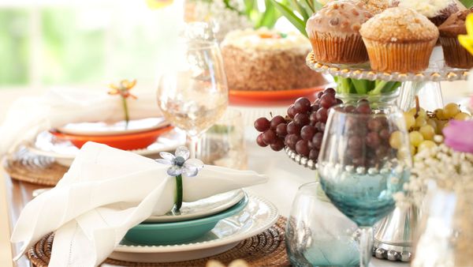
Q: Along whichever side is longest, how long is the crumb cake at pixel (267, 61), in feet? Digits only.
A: 0.8
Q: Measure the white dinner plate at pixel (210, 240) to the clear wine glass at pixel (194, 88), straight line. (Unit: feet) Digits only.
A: 1.5
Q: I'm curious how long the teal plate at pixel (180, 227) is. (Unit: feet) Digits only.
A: 0.6
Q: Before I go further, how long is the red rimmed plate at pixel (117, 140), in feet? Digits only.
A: 0.7
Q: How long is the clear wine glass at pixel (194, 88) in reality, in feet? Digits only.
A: 0.7
